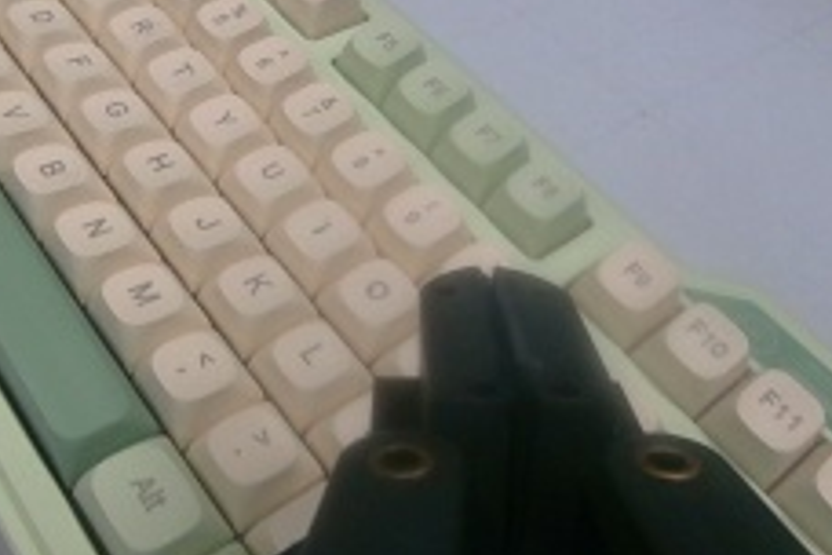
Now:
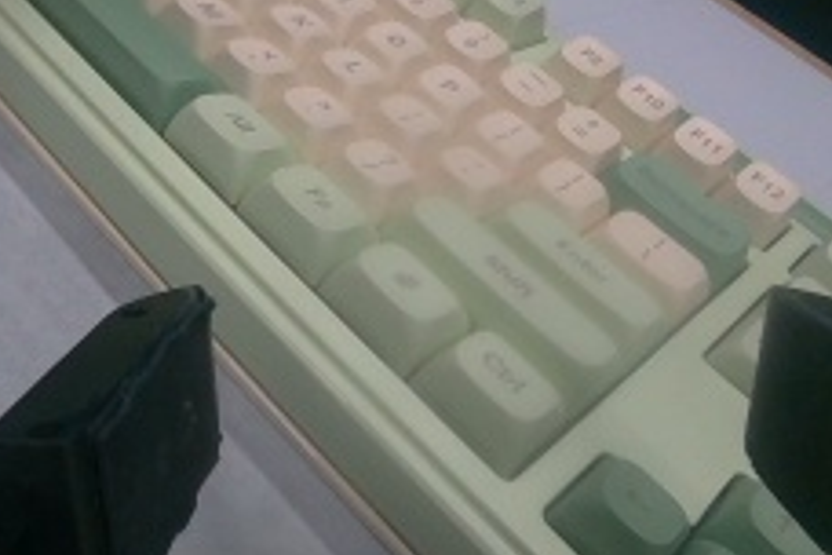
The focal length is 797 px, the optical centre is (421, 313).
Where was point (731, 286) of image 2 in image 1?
out of view
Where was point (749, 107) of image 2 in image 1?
out of view
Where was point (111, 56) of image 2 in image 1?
[20, 388]
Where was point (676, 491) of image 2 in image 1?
out of view
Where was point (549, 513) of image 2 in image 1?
out of view
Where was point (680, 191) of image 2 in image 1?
hidden
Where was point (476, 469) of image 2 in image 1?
out of view
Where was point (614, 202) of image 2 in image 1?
hidden
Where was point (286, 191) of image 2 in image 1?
out of view
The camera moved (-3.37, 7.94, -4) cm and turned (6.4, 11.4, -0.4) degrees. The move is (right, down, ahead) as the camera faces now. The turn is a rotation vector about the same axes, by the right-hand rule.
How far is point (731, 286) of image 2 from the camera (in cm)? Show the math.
Same point in image 1: out of view, so can't triangulate
Depth by eye ~ 17.8 cm
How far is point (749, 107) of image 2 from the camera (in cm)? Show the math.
Same point in image 1: out of view, so can't triangulate
Depth by eye ~ 33.4 cm
